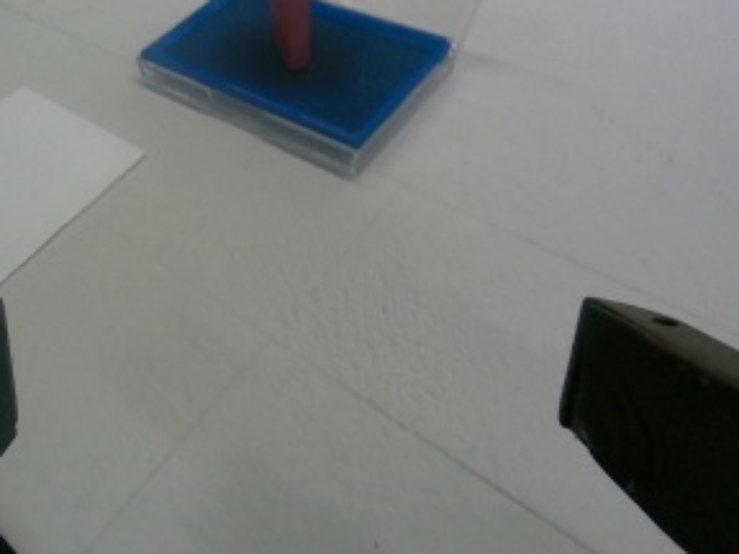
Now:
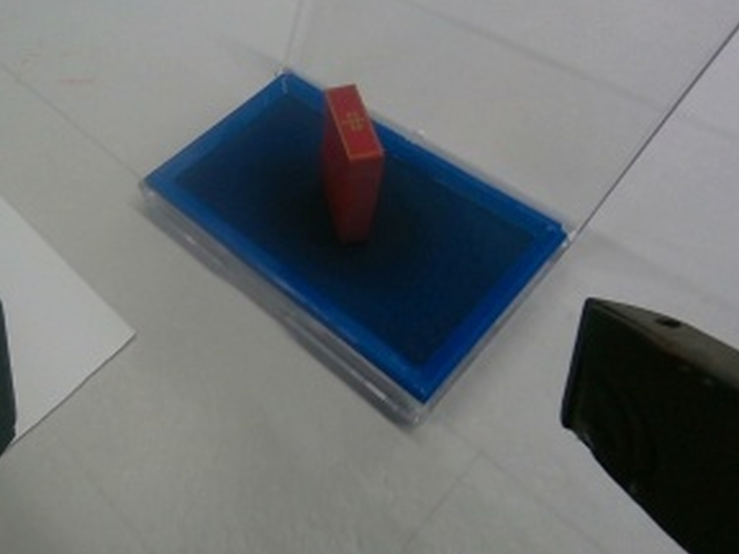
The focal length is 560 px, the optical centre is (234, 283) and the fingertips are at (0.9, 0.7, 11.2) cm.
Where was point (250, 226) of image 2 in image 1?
[222, 70]
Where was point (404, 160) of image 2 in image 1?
[334, 17]
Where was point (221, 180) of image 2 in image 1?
[199, 47]
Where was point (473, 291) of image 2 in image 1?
[388, 83]
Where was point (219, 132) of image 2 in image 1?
[194, 19]
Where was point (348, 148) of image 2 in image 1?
out of view
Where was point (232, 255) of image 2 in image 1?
[208, 88]
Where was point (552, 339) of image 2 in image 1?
[450, 118]
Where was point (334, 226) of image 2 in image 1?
[284, 59]
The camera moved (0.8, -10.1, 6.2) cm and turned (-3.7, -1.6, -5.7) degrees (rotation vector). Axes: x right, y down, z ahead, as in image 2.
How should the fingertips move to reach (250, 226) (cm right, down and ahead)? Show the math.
In image 1: (222, 70)
Lens distortion: small
Without the rotation = (222, 70) rotated by (3.7, 1.6, 5.7) degrees = (261, 28)
Parallax in y = 28 − 226 = -198 px
Pixels from centre = 28 − 283 = -255 px
Depth = (focal length × move down − pixels from centre × move ahead) / parallax = (560 × (-10.1) − (-255) × 6.2) / (-198) = (-5656 − (-1581)) / (-198) = -4075 / (-198) = 20.6 cm
Right of the camera = (x − centre x) × depth / focal length = (250 − 234) × 20.6 / 560 = 0.6 cm
Down from the camera = (y − centre y) × depth / focal length = (226 − 283) × 20.6 / 560 = -2.1 cm
Offset = (right, down, depth) − fingertips = (0.6, -2.1, 20.6) − (0.9, 0.7, 11.2) = (-0.3, -2.8, 9.4) cm
If I closed now, would that point be between the fingertips? no
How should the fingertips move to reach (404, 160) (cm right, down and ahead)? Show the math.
In image 1: (334, 17)
Lens distortion: small
Without the rotation = (334, 17) rotated by (3.7, 1.6, 5.7) degrees = (383, -18)
Parallax in y = -18 − 160 = -178 px
Pixels from centre = -18 − 283 = -301 px
Depth = (focal length × move down − pixels from centre × move ahead) / parallax = (560 × (-10.1) − (-301) × 6.2) / (-178) = (-5656 − (-1866.2)) / (-178) = -3789.8 / (-178) = 21.3 cm
Right of the camera = (x − centre x) × depth / focal length = (404 − 234) × 21.3 / 560 = 6.5 cm
Down from the camera = (y − centre y) × depth / focal length = (160 − 283) × 21.3 / 560 = -4.7 cm
Offset = (right, down, depth) − fingertips = (6.5, -4.7, 21.3) − (0.9, 0.7, 11.2) = (5.6, -5.4, 10.1) cm
If I closed now, would that point be between the fingertips? no
